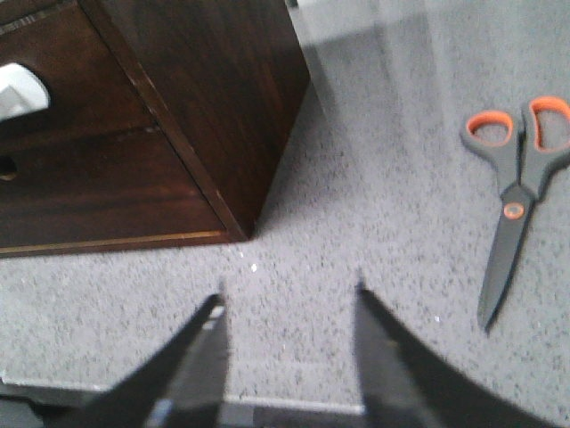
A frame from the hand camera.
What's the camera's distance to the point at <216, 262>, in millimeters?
341 millimeters.
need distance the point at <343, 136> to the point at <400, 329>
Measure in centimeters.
32 centimeters.
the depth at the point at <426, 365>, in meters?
0.08 meters.
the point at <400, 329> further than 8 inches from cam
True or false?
False.
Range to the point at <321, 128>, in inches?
17 inches.
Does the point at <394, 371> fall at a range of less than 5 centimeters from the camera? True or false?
False.
